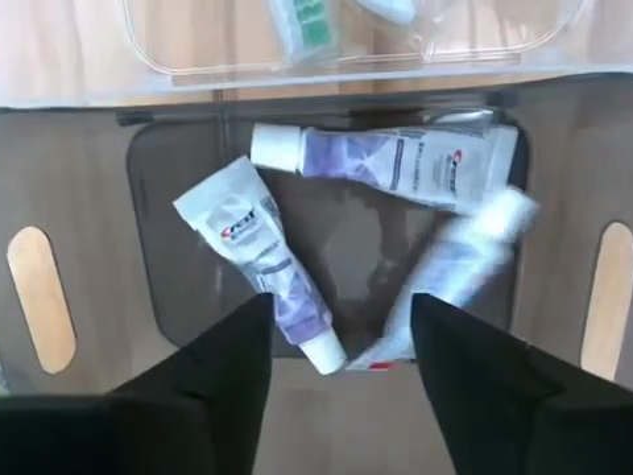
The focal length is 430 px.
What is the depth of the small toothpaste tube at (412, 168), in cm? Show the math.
Physical size ≈ 9.3 cm
Edges: (269, 168), (508, 169)
Size in pixels = √((508 - 269)² + (169 - 168)²) = 239 px
Depth = focal length · physical size / size in pixels = 430 · 9.3 / 239 = 16.7 cm
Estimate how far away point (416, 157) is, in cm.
16.4
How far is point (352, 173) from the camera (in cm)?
16.7
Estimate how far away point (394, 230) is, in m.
0.18
